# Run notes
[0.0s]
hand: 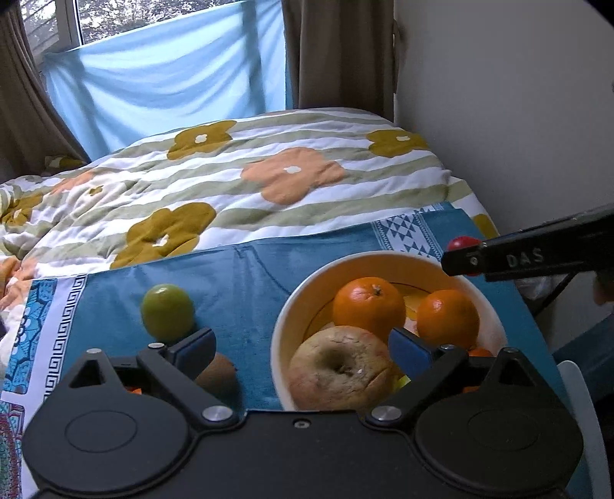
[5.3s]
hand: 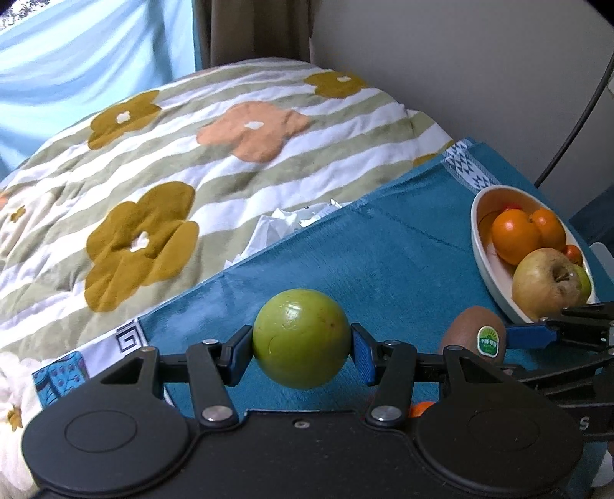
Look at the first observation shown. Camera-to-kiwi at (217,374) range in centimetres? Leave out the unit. 20.7
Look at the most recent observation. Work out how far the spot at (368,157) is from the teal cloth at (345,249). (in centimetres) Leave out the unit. 45.6
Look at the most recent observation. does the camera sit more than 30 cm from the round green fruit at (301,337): no
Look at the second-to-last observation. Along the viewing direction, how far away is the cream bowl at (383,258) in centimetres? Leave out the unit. 27.4
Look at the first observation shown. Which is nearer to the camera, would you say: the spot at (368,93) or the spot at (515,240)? spot at (515,240)
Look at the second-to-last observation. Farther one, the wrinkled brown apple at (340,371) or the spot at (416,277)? spot at (416,277)
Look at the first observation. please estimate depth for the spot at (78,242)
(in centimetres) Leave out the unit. 68.5
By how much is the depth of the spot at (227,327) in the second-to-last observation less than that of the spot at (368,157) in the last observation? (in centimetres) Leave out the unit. 35.8
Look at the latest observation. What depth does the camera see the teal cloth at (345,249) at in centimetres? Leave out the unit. 25.6
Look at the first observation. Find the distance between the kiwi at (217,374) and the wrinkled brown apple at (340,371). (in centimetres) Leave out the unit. 9.9
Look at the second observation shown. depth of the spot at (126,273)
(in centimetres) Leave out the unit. 44.7
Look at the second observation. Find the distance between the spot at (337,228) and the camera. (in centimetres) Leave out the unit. 26.8
